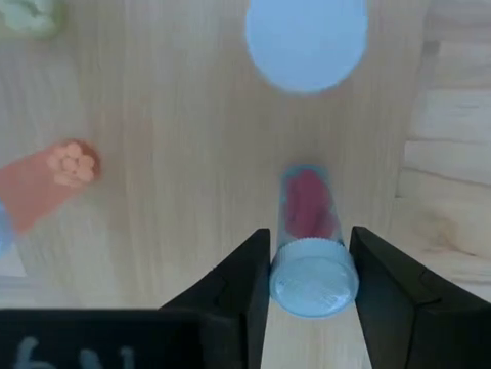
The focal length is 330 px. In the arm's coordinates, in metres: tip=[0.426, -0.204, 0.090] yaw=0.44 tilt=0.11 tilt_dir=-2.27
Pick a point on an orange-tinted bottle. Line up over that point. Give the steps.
Orange-tinted bottle: at (15, 200)
Spot straight below the gripper: (308, 241)
Error right in the picture ≈ -0.101 m
Error up in the picture ≈ 0.011 m
Picture right, in the arm's axes = (cos(yaw), sin(yaw)) = (cos(0.44), sin(0.44)) = (0.905, 0.426)
Picture up, in the arm's axes = (-sin(yaw), cos(yaw)) = (-0.426, 0.905)
Move = error right × picture right + error up × picture up = -0.101 × (0.905, 0.426) + 0.011 × (-0.426, 0.905) = (-0.096, -0.033) m
Goal = tip + move = (0.426, -0.204) + (-0.096, -0.033) = (0.330, -0.237) m
Length of the move = √((-0.096)² + (-0.033)²) = 0.102 m
Lined up before the move (within 0.02 m)? 0.102 ≥ 0.02, so no
